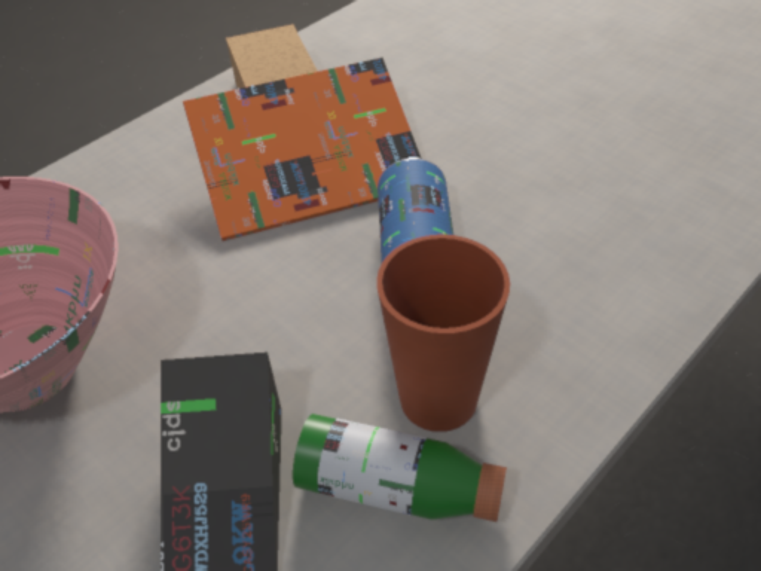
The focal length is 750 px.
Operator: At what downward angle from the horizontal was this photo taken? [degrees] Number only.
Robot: 48
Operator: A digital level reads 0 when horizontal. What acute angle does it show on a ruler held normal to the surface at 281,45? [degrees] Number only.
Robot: 90
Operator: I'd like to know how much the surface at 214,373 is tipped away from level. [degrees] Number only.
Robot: 27
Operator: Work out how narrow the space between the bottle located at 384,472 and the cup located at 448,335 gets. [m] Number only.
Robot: 0.018
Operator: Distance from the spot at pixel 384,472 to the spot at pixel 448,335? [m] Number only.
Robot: 0.086
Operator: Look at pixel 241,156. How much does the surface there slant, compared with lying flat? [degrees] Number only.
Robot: 24
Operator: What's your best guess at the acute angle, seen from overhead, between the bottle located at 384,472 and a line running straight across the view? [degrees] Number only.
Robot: 15
